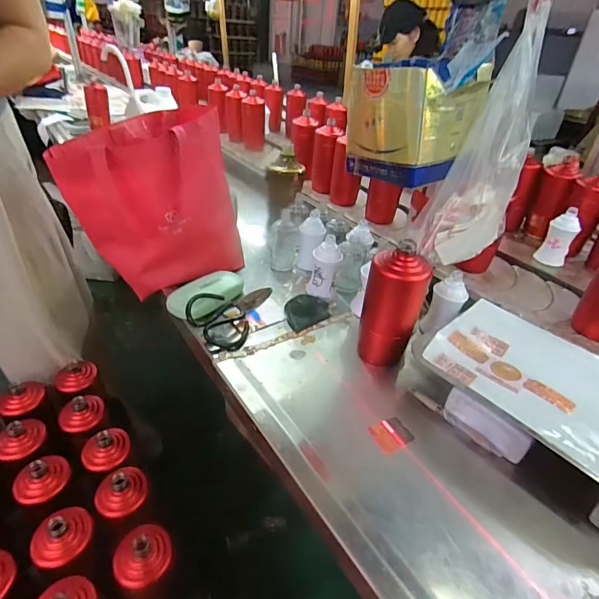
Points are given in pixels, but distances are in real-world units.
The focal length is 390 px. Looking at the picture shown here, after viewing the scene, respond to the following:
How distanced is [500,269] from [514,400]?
1.334ft

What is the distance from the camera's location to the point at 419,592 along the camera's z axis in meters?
0.357

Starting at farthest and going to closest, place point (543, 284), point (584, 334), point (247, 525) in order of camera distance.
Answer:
point (247, 525)
point (543, 284)
point (584, 334)

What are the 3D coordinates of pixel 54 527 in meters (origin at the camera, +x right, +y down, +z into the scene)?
(-0.348, 0.324, 0.557)

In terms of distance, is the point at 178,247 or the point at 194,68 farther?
the point at 194,68

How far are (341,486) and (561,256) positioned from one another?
0.692 metres

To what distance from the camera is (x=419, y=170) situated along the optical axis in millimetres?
497

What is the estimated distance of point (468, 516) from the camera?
423 mm

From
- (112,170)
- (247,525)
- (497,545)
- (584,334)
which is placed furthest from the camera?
(247,525)

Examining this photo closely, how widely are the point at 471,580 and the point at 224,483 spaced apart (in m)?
0.838

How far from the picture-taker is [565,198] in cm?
90.3

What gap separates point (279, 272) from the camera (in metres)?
0.815

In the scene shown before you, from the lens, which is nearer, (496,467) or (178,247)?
(496,467)

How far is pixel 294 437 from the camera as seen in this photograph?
0.485m

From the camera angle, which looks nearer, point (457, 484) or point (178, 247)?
point (457, 484)

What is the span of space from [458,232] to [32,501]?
0.779m

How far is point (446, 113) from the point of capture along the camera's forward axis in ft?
1.543

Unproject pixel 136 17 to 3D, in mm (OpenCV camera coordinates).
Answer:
(-652, -1128, 1568)

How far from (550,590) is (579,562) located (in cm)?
5.4

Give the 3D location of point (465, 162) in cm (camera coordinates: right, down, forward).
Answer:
(22.4, -18.4, 52.6)

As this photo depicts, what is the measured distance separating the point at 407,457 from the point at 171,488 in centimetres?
87.9

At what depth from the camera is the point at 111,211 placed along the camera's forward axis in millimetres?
611

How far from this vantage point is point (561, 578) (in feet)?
1.255
